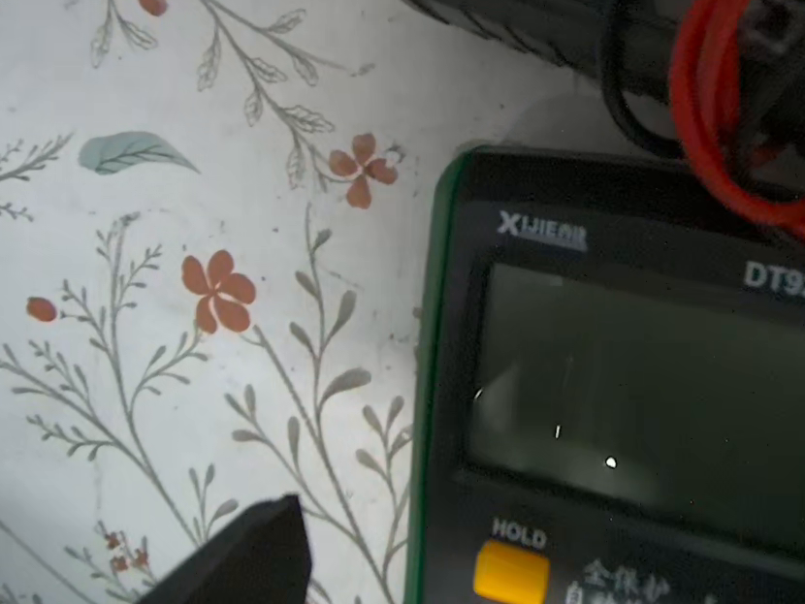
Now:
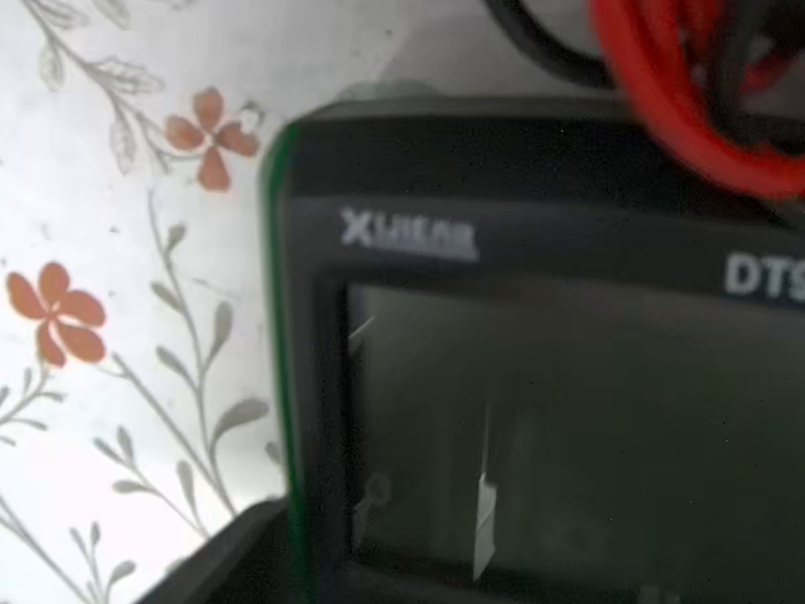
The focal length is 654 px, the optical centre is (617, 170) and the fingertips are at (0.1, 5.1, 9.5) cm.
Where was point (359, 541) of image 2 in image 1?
[469, 451]
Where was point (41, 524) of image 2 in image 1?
[166, 464]
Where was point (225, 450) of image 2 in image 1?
[329, 410]
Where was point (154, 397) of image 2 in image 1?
[281, 362]
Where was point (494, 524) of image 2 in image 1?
[566, 448]
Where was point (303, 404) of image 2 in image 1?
[448, 344]
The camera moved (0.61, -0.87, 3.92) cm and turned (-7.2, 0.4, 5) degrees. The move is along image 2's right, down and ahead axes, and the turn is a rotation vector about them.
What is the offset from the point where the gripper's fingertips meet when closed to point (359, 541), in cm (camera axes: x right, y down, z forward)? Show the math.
In image 1: (469, 451)
Lens distortion: small
Without the rotation = (469, 451) rotated by (7.2, -0.4, -5) degrees = (491, 370)
Shift in y = 370 - 541 = -171 px
Pixels from centre = 370 - 170 = 200 px
Depth = (focal length × move down - pixels from centre × move ahead) / shift = (654 × (-0.87) - 200 × 3.92) / (-171) = (-568.98 - 784) / (-171) = -1352.98 / (-171) = 7.9 cm
Right of the camera ≈ -3.1 cm
Down from the camera ≈ 4.2 cm
Offset = (right, down, depth) - fingertips = (-3.1, 4.2, 7.9) - (0.1, 5.1, 9.5) = (-3.2, -0.9, -1.6) cm
Is that point where the fingertips would close? maybe
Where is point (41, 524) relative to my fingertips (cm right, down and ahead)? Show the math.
In image 1: (166, 464)
Lens distortion: small
Without the rotation = (166, 464) rotated by (7.2, -0.4, -5) degrees = (205, 407)
Shift in x = 205 - 41 = 164 px
Pixels from centre = 205 - 617 = -412 px
Depth = (focal length × move right - pixels from centre × move ahead) / shift = (654 × 0.61 - (-412) × 3.92) / 164 = (398.94 - (-1615.04)) / 164 = 2013.98 / 164 = 12.3 cm
Right of the camera ≈ -10.9 cm
Down from the camera ≈ 6.3 cm
Offset = (right, down, depth) - fingertips = (-10.9, 6.3, 12.3) - (0.1, 5.1, 9.5) = (-11.0, 1.2, 2.8) cm
Is that point where the fingertips would close? no
